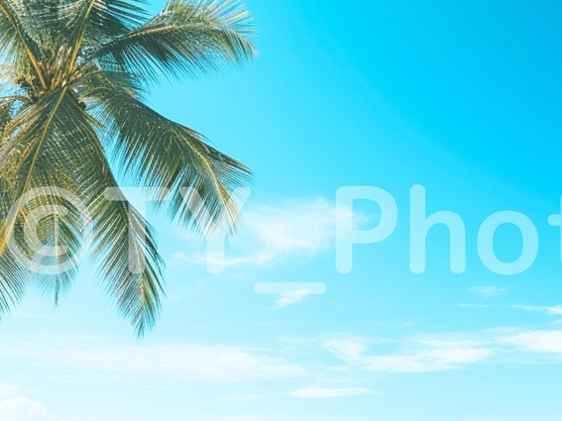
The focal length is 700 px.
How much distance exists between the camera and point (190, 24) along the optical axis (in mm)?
10237

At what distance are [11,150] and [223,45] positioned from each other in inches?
136

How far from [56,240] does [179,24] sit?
11.8 ft

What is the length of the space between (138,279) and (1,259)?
189cm

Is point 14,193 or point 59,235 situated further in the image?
point 59,235

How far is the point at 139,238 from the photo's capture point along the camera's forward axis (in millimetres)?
9914

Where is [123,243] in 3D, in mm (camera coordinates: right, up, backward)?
(-2154, -459, -9914)

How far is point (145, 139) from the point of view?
9.45 m

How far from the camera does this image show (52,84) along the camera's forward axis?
990cm

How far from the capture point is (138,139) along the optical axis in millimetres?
9520

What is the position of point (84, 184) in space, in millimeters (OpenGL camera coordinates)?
(-2649, 343, -9843)

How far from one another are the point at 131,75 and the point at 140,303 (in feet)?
10.5

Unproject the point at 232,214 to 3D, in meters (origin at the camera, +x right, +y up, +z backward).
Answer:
(-0.67, -0.06, -10.06)

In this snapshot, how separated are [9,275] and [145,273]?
6.30 feet

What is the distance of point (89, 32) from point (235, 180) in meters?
2.93

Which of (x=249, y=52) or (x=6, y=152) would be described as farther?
(x=249, y=52)

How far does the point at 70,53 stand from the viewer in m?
9.56

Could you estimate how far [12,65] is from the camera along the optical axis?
11.0 m

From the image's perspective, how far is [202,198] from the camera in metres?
9.79

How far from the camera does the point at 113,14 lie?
10259mm
